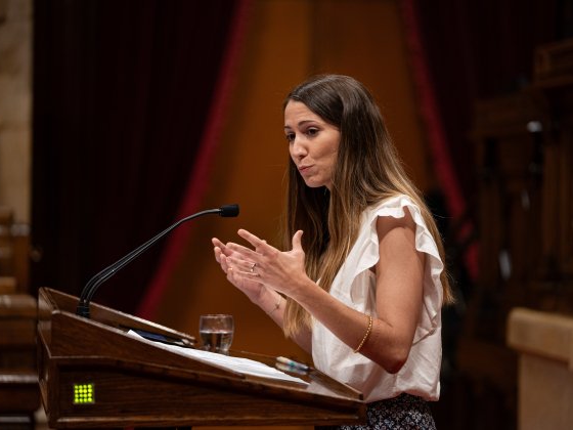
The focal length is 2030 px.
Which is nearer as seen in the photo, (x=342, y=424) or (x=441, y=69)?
(x=342, y=424)

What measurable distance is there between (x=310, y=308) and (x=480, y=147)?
24.0ft

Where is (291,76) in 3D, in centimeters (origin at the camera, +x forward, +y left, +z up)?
(1390, -3, 95)

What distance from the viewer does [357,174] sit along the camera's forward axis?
4664 millimetres

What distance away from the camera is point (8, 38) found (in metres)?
12.7

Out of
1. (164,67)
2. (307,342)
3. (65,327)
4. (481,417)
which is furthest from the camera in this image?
(164,67)

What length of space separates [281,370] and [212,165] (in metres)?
9.13

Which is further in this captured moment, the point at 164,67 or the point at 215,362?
the point at 164,67

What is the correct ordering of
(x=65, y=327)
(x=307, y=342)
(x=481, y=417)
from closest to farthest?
1. (x=65, y=327)
2. (x=307, y=342)
3. (x=481, y=417)

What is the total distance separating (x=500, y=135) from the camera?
1090cm

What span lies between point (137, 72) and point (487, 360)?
359 centimetres

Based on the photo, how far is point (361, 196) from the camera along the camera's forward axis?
4.65 metres

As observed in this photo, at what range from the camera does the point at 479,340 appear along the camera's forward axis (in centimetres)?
1095

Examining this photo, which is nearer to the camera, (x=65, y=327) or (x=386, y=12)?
(x=65, y=327)

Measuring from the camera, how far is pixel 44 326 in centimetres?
438

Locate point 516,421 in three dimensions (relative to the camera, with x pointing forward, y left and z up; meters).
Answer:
(9.74, -1.10, -0.99)

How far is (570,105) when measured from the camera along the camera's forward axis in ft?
28.0

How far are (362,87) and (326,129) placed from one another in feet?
0.66

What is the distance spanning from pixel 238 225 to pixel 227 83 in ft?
3.12

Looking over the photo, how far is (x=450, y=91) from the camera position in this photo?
45.7 feet

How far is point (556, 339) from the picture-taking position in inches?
301

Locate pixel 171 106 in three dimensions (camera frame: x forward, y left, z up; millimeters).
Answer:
(13245, 749, 703)

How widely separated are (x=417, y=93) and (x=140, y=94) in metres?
2.12
